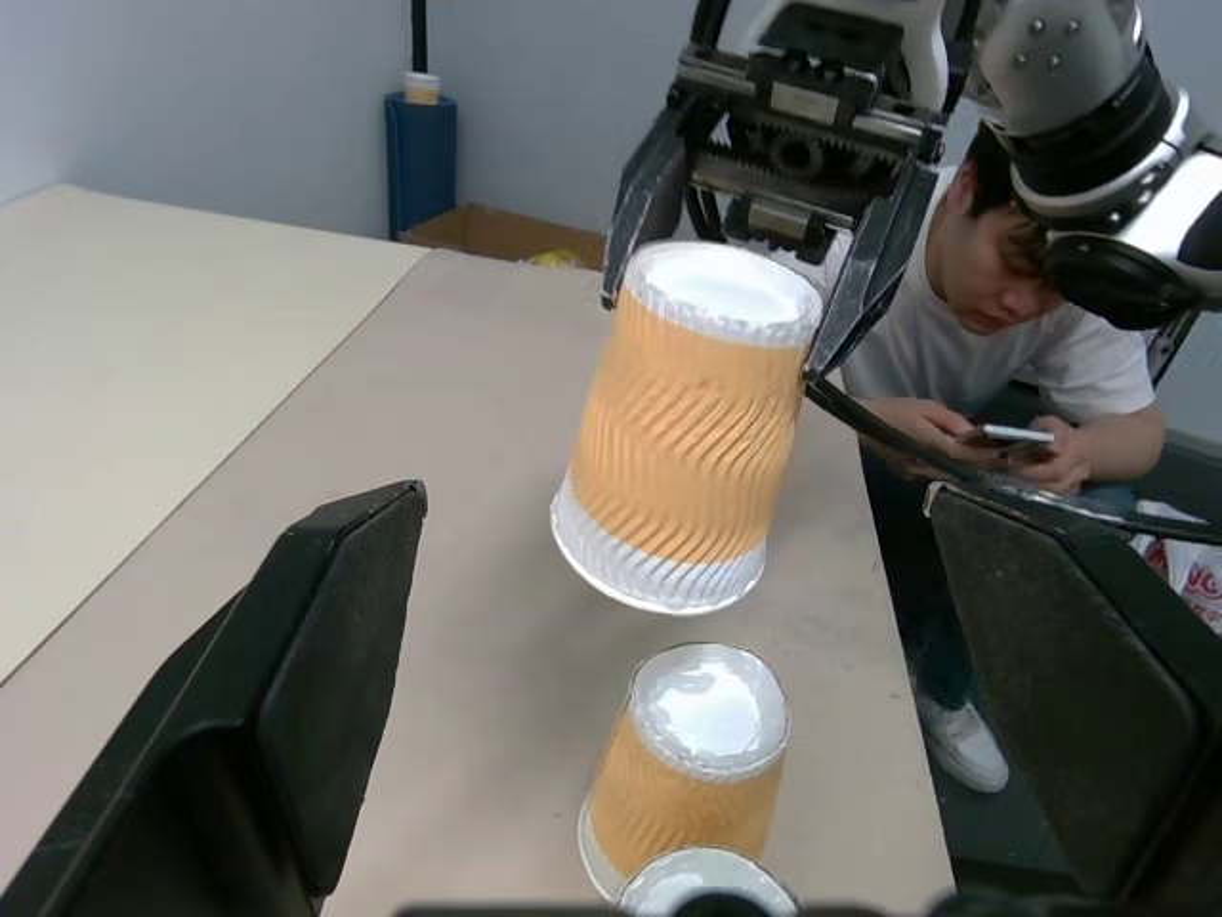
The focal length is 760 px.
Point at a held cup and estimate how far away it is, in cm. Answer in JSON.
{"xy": [682, 426], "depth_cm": 19.9}
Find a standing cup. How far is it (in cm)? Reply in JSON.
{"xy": [686, 755], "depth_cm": 21.8}
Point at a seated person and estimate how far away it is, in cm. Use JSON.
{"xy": [995, 362], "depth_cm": 95.1}
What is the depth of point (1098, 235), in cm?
30.4
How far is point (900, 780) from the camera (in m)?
0.310
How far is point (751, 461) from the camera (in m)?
0.206
